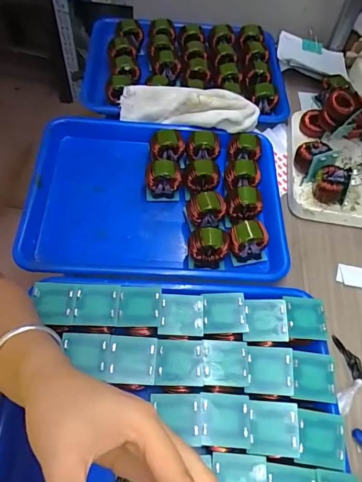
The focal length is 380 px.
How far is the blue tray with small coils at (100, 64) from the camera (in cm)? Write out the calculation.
Edges: (85, 66), (282, 75)
Real span ~ 33.1 cm
Span in pixels = sqrt((282 - 85)**2 + (75 - 66)**2) = 197 px
Depth = focal length * real span / span in pixels = 380 * 33.1 / 197 = 63.8 cm
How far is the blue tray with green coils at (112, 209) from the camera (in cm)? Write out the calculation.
Edges: (13, 240), (289, 253)
Real span ~ 36.7 cm
Span in pixels = sqrt((289 - 13)**2 + (253 - 240)**2) = 276 px
Depth = focal length * real span / span in pixels = 380 * 36.7 / 276 = 50.5 cm
